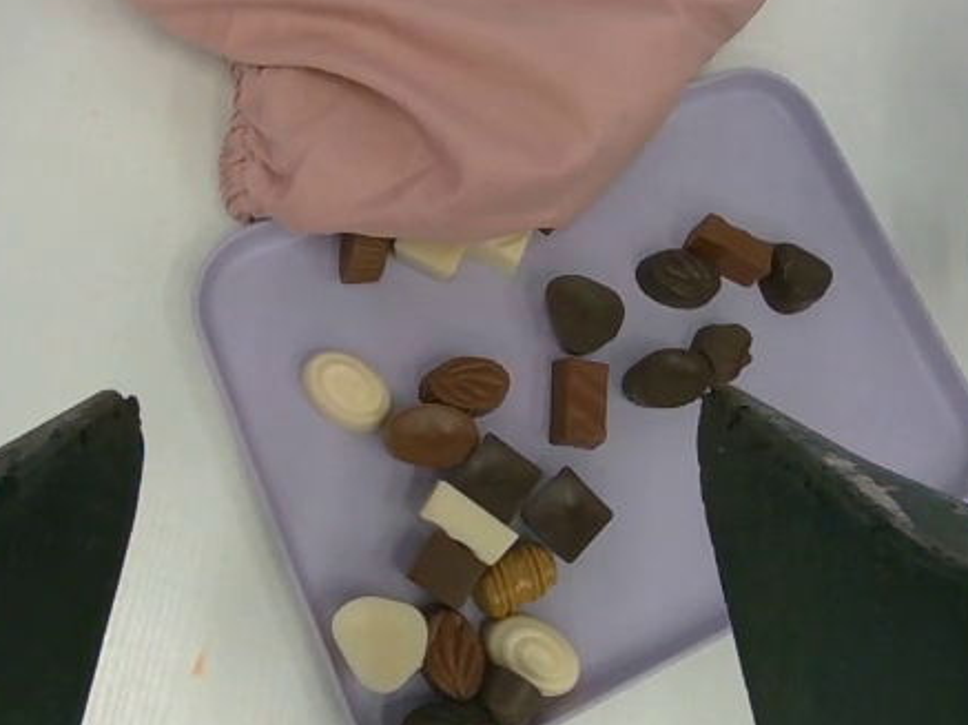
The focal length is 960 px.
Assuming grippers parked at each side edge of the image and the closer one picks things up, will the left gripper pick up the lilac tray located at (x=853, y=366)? no
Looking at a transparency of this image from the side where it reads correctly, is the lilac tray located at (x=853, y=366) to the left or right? right
